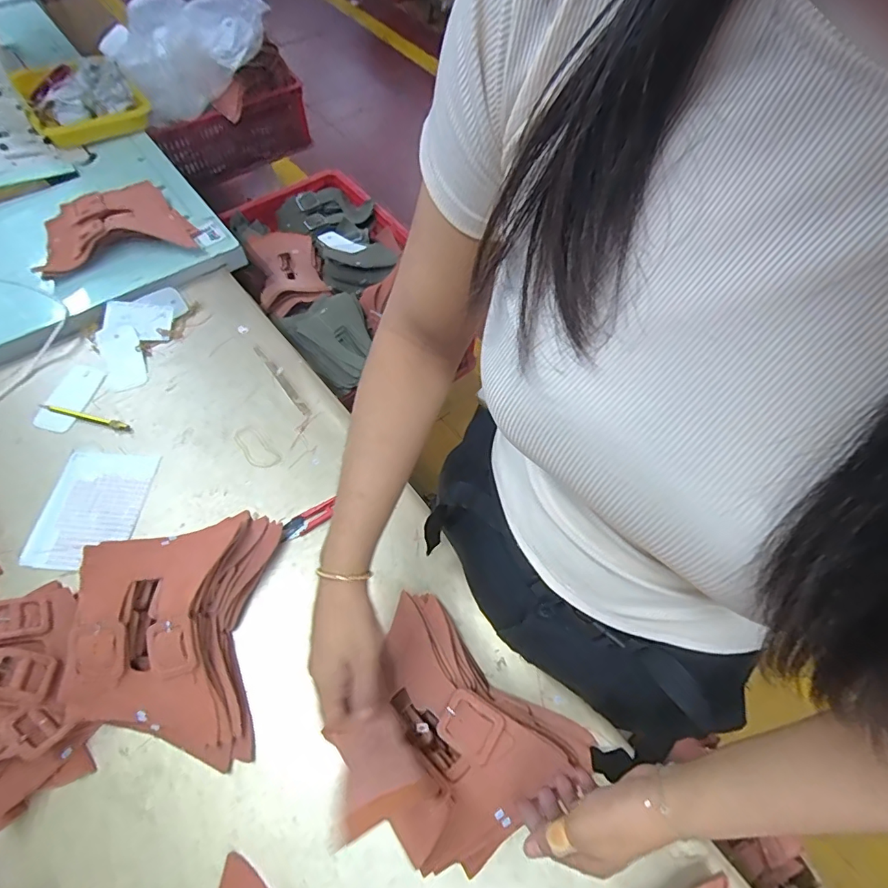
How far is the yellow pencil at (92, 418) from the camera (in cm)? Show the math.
Edges: (41, 407), (131, 429)
Actual span across the line of sight ≈ 12.3 cm
Span in pixels = √((131 − 41)² + (429 − 407)²) = 93 px
Focal length ≈ 490 px
Depth = focal length × actual span ÷ span in pixels = 490 × 12.3 ÷ 93 = 64.8 cm
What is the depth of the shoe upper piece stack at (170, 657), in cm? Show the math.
Edges: (226, 518), (226, 772)
Actual span across the line of sight ≈ 26.2 cm
Span in pixels = 772 − 518 = 254 px
Depth = focal length × actual span ÷ span in pixels = 490 × 26.2 ÷ 254 = 50.5 cm
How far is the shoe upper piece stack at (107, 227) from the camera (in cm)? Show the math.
Edges: (35, 269), (197, 235)
Actual span across the line of sight ≈ 26.3 cm
Span in pixels = √((197 − 35)² + (269 − 235)²) = 166 px
Depth = focal length × actual span ÷ span in pixels = 490 × 26.3 ÷ 166 = 77.6 cm
